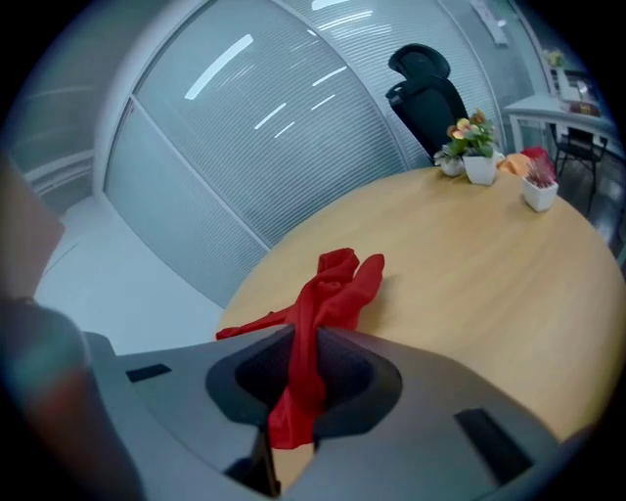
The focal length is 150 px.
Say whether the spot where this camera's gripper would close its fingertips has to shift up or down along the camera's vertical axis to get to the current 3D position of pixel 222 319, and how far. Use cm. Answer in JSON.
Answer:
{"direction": "down", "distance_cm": 20.4}

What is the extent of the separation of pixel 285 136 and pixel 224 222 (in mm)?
691

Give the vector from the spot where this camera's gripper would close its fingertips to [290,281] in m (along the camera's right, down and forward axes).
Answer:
(-0.044, 0.026, 0.292)

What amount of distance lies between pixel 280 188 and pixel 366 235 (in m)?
0.687

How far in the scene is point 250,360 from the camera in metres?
0.060

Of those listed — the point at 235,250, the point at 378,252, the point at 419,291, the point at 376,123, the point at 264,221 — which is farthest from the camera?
the point at 235,250

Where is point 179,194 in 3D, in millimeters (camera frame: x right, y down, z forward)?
(-935, -420, 814)

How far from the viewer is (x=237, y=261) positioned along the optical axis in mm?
1149

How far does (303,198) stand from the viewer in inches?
34.49

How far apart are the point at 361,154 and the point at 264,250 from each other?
0.918m

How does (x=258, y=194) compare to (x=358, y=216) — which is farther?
(x=258, y=194)

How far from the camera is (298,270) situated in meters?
0.415

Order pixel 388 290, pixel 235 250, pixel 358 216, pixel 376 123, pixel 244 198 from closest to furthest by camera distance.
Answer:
pixel 388 290 < pixel 358 216 < pixel 376 123 < pixel 244 198 < pixel 235 250

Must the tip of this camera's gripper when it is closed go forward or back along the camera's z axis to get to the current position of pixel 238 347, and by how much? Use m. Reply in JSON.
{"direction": "back", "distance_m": 0.042}

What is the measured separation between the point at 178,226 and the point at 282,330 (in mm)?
1380

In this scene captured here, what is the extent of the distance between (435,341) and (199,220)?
1311 mm

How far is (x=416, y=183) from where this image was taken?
1.173ft

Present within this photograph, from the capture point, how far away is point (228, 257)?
3.695ft

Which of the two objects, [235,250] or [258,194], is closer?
[258,194]

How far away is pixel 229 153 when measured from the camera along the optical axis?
2.322 ft

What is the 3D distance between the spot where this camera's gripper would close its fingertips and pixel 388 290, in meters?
0.164

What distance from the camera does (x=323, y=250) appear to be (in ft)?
1.360

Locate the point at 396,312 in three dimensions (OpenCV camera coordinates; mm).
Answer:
(119, 82, 176)

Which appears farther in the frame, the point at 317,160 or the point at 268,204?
the point at 268,204

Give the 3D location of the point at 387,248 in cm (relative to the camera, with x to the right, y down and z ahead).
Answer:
(15.3, -0.9, 26.8)

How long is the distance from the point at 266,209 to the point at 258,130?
475 millimetres

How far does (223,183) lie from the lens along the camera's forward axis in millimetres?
809
